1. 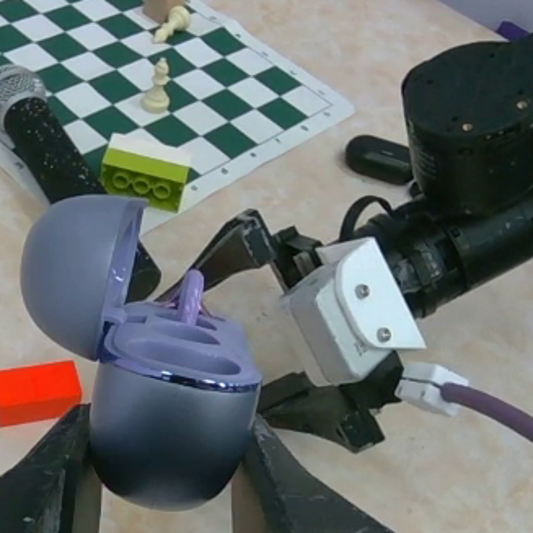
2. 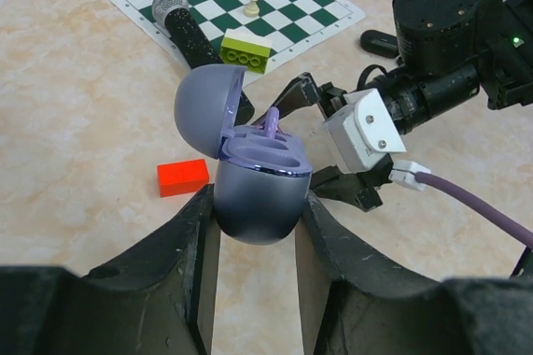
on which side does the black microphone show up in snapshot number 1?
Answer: left
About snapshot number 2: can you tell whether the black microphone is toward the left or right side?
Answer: left
